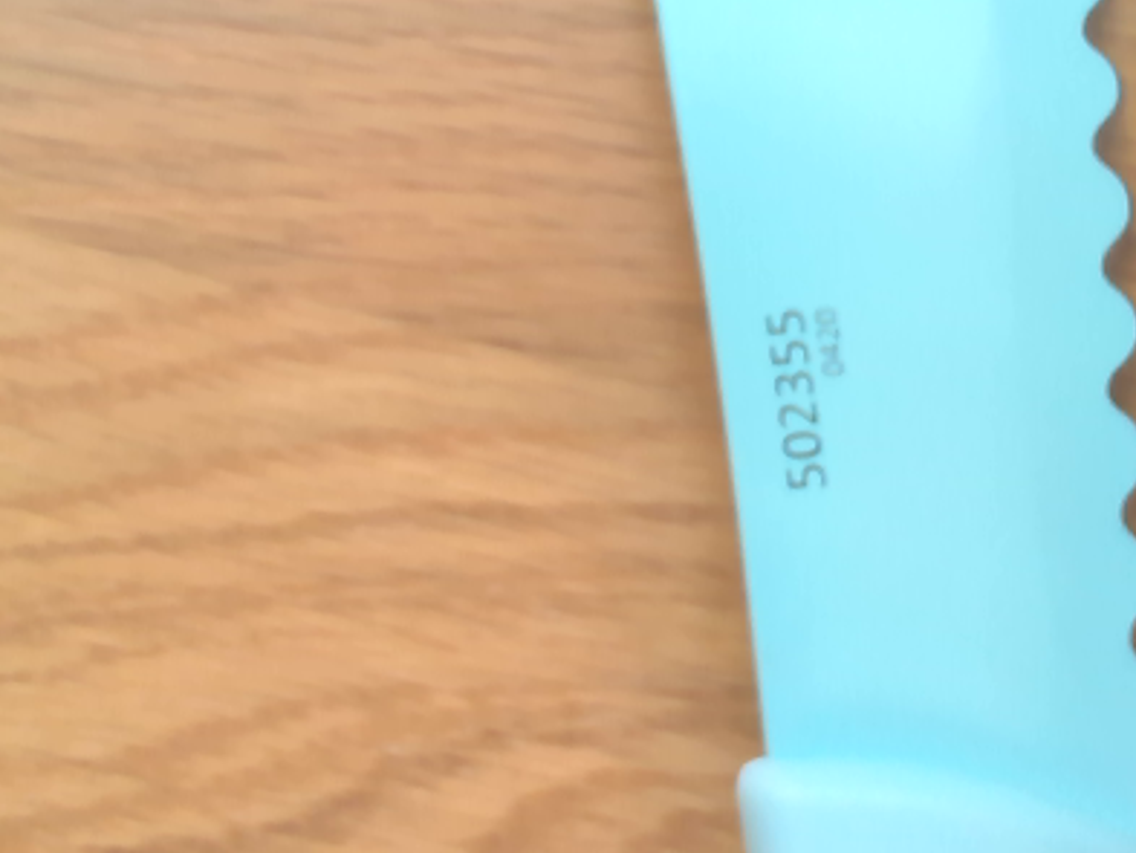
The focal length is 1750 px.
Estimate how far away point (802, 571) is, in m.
0.136
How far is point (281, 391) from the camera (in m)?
0.148
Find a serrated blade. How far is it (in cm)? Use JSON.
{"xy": [897, 192], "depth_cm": 13.9}
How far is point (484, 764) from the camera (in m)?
0.146
